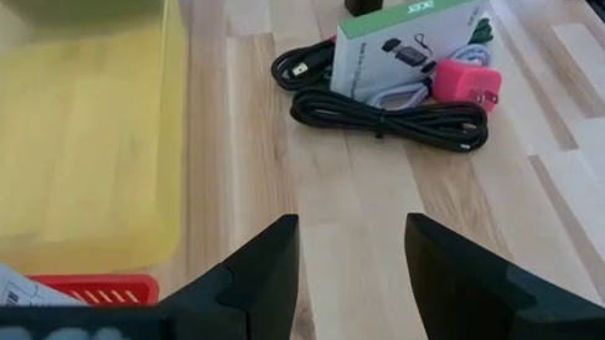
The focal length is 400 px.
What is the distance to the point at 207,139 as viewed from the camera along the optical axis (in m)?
0.319

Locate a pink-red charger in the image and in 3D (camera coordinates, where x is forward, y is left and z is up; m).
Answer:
(465, 82), at (0.284, -0.118, 0.063)

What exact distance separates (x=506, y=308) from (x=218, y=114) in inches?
11.70

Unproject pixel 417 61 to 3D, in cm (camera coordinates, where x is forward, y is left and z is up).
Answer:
(30.7, -8.9, 8.4)

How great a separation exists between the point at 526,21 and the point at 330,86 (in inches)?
8.66

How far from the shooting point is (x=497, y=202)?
0.913 feet

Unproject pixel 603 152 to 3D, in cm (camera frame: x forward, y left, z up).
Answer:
(29.5, -23.1, 1.4)

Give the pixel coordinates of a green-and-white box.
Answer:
(409,41)

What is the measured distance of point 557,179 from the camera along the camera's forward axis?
28.5 cm

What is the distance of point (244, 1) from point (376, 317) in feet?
1.069

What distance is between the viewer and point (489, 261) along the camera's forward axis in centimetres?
7.4

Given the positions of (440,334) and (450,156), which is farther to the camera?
(450,156)

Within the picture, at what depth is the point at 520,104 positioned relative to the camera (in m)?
0.323

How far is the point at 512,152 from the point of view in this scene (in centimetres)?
29.9

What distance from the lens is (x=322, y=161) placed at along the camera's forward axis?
30.3 cm

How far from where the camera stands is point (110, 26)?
0.385 m

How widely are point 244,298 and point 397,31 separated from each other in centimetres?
24.5

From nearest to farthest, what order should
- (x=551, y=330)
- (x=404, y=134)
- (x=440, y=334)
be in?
(x=551, y=330), (x=440, y=334), (x=404, y=134)

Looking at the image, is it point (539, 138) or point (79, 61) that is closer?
point (539, 138)
